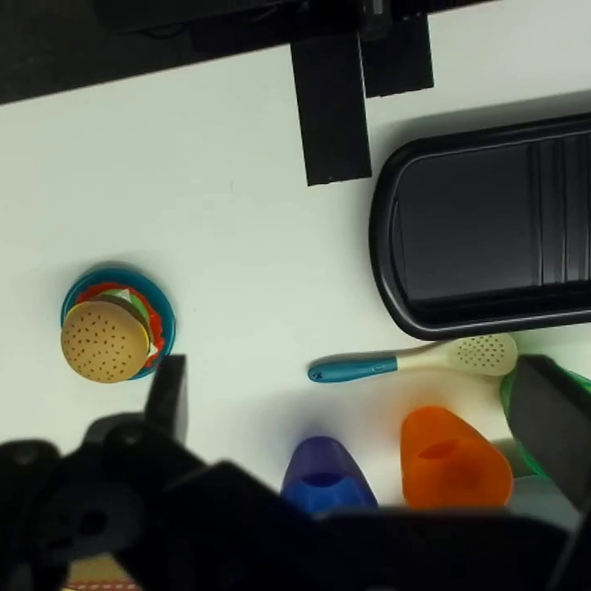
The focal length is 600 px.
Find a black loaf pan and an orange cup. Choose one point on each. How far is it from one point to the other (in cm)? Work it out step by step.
Black loaf pan: at (466, 222), depth ≈ 46.8 cm
Orange cup: at (451, 471), depth ≈ 43.3 cm
Gap in the image plane ≈ 18.6 cm
Depth gap = 46.8 - 43.3 = 3.5 cm
Straight-line distance = √(gap in the image plane² + depth gap²) = √(18.6² + 3.5²) = 18.9 cm
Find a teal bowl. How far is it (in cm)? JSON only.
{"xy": [165, 307], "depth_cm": 50.1}
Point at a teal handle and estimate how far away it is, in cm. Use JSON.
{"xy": [360, 367], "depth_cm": 50.4}
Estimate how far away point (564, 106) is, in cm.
44.6
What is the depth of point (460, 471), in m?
0.430
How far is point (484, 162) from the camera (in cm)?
45.5
